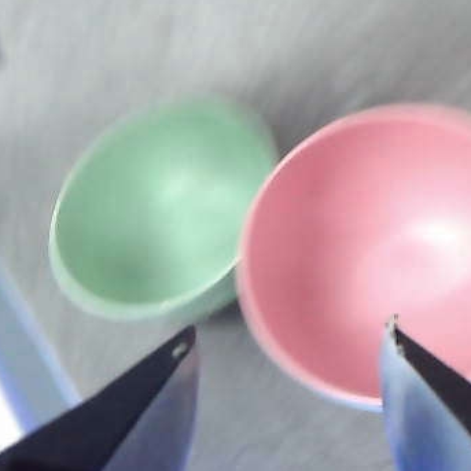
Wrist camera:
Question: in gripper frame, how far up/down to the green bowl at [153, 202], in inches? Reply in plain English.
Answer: The gripper's vertical error to the green bowl at [153, 202], expressed in its own frame, is 3.3 in down.

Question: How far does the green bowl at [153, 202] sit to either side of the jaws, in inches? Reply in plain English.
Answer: Laterally, the green bowl at [153, 202] lies away from the gripper tips by 4.1 in left.

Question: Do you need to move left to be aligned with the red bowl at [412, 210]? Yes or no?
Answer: No

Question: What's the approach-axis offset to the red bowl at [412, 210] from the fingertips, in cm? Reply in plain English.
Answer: Looking down the gripper's axis, the fingertips are behind the red bowl at [412, 210] by 23.2 cm.

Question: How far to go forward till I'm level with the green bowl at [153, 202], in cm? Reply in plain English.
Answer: Counting only the direction the gripper points, the green bowl at [153, 202] is ahead of the jaw tips by 32.6 cm.

